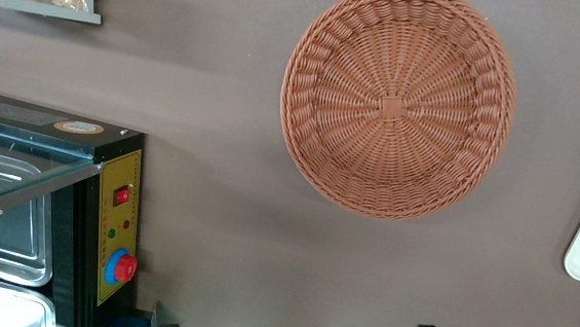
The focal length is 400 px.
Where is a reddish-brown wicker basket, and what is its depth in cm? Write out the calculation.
Location: (397, 94)
Edge pixels: (281, 101), (514, 101)
Size in pixels = 514 - 281 = 233 px
Real size: about 29.2 cm
Distance = focal length * real size / size in pixels = 400 * 29.2 / 233 = 50.1 cm
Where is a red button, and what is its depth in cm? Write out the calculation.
Location: (126, 266)
Edge pixels: (121, 282), (130, 255)
Size in pixels = sqrt((130 - 121)^2 + (282 - 255)^2) = 28 px
Real size: about 4.2 cm
Distance = focal length * real size / size in pixels = 400 * 4.2 / 28 = 60.0 cm
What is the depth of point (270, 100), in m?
0.576
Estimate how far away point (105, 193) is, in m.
0.544
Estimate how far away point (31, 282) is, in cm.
59.3
